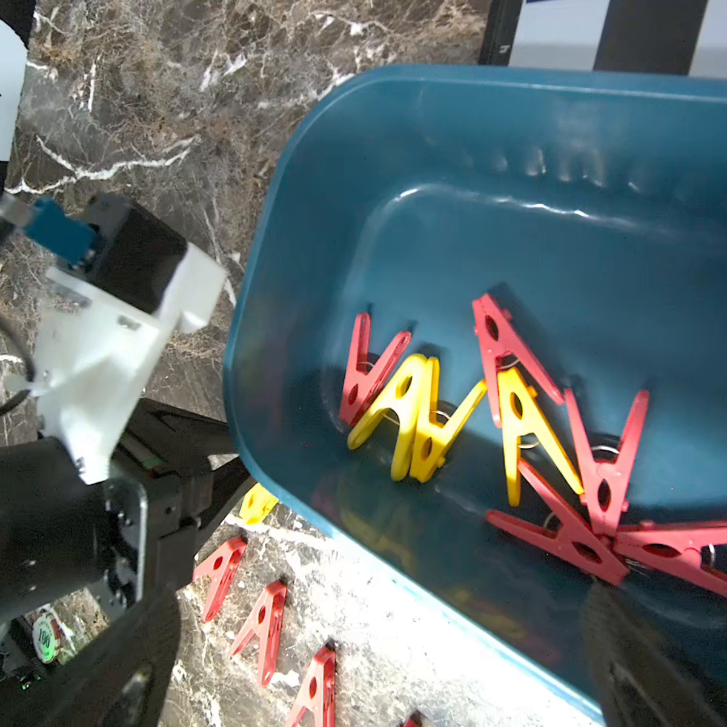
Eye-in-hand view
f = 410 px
To nest the yellow clothespin seen at (523, 420) onto the red clothespin seen at (220, 564), which horizontal direction must the yellow clothespin seen at (523, 420) move as the camera sees it: left or right? left
A point one quarter of the way from the yellow clothespin seen at (523, 420) toward the red clothespin seen at (220, 564) lies on which side of the yellow clothespin seen at (523, 420), left or right? left
A laser rangefinder at the camera fires one pulse that strikes both the yellow clothespin seen at (523, 420) and the red clothespin seen at (220, 564). Does the reflection off the yellow clothespin seen at (523, 420) come back later? no
Imagine walking toward the camera from a point far beyond both objects along its line of sight. Which would you reach first, the yellow clothespin seen at (523, 420) or the red clothespin seen at (220, 564)? the red clothespin
If the photo were read like a map with north at the top, which of the yellow clothespin seen at (523, 420) or the red clothespin seen at (220, 564) would be further north? the yellow clothespin
